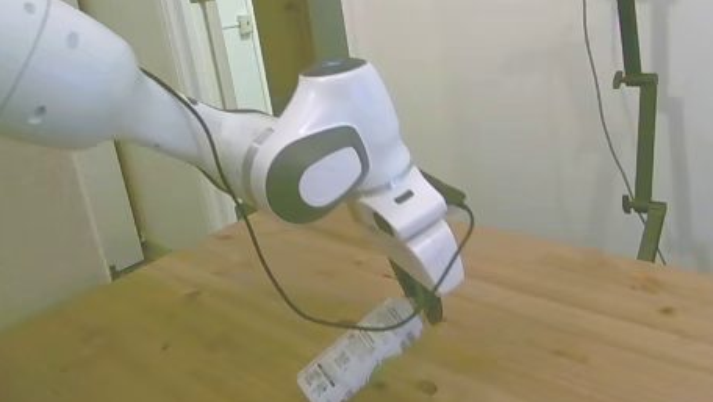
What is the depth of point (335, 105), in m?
0.59
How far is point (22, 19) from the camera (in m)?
0.41
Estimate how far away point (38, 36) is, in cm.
41.8
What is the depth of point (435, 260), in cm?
62.3
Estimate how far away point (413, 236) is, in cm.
62.3
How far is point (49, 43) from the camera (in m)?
0.42
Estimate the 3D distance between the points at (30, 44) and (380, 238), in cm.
42.5
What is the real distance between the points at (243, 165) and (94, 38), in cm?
19.2
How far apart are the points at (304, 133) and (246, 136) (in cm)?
7.3
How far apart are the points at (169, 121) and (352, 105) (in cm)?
17.8
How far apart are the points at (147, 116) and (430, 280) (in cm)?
32.0
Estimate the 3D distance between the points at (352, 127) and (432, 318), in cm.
28.4
